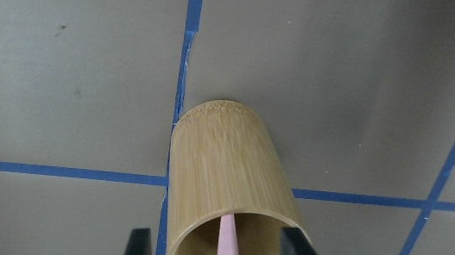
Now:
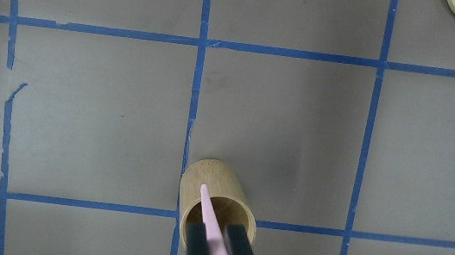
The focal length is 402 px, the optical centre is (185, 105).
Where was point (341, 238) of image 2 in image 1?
[418, 210]
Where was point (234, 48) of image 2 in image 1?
out of view
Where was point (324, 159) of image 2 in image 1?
[415, 99]
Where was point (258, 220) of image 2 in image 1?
[294, 189]
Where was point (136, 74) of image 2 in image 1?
out of view
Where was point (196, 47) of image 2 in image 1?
out of view
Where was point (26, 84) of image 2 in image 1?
out of view
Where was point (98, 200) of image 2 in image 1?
[40, 162]
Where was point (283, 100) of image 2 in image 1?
out of view
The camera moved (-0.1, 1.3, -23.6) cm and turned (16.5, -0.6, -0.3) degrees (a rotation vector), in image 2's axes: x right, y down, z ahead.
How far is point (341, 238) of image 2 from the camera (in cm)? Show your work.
In image 1: (418, 210)
Lens distortion: small
Corrected for the turn = (418, 210) rotated by (-16.5, 0.6, 0.3) degrees = (454, 351)
Parallax in x = 454 - 341 = 113 px
Pixels from centre = 454 - 185 = 269 px
Depth = (focal length * move right - pixels from centre * move ahead) / parallax = (402 * (-0.1) - 269 * (-23.6)) / 113 = (-40.2 - (-6348.4)) / 113 = 6308.2 / 113 = 55.8 cm
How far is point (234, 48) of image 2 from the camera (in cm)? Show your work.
In image 1: out of view, so can't triangulate
Depth by eye ~ 51.4 cm
